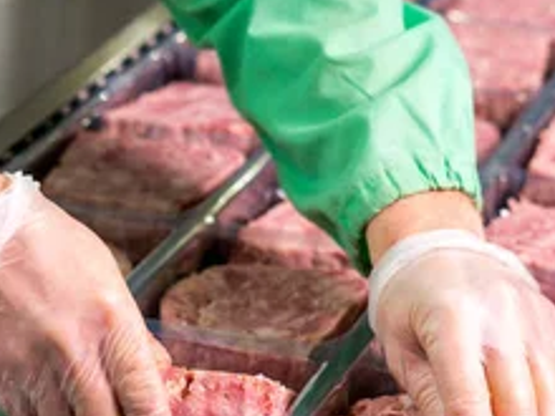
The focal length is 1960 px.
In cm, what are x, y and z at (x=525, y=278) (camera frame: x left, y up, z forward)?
(-24, -7, 196)

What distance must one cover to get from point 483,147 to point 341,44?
433 mm

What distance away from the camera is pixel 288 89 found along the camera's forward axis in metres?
2.17

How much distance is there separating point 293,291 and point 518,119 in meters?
0.54

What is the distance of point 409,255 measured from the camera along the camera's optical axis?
194cm

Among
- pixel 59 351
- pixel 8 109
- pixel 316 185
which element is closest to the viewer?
pixel 59 351

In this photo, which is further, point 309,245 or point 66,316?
point 309,245

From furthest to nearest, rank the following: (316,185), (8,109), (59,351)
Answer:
1. (8,109)
2. (316,185)
3. (59,351)

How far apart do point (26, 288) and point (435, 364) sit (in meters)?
0.38

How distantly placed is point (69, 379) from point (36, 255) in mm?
117

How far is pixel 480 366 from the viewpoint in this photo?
5.93 feet

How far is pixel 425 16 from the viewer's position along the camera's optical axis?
2.26m

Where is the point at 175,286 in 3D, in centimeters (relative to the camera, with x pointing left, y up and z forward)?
(11, -9, 216)

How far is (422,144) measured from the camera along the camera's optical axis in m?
2.05

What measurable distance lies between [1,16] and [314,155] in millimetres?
884

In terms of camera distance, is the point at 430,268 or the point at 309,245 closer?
the point at 430,268

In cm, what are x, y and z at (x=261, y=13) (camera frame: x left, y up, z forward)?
(2, 22, 220)

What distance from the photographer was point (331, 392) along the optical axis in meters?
1.91

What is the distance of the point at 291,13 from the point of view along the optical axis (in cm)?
218

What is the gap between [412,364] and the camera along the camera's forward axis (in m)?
1.90

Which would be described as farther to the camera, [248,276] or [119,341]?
[248,276]

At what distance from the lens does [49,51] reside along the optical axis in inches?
107

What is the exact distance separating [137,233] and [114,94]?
40 centimetres
